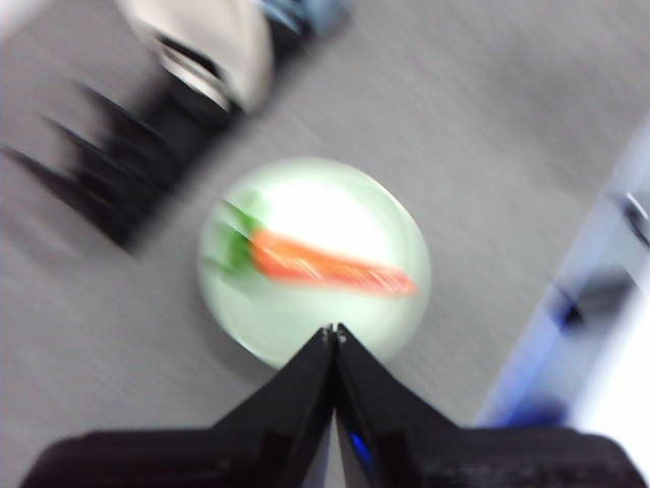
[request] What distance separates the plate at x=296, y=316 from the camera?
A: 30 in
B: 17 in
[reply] B
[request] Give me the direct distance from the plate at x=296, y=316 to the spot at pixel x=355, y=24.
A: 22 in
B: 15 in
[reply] B
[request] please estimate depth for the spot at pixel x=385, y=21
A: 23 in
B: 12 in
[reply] A
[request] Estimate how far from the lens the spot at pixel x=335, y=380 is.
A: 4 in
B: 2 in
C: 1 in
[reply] A
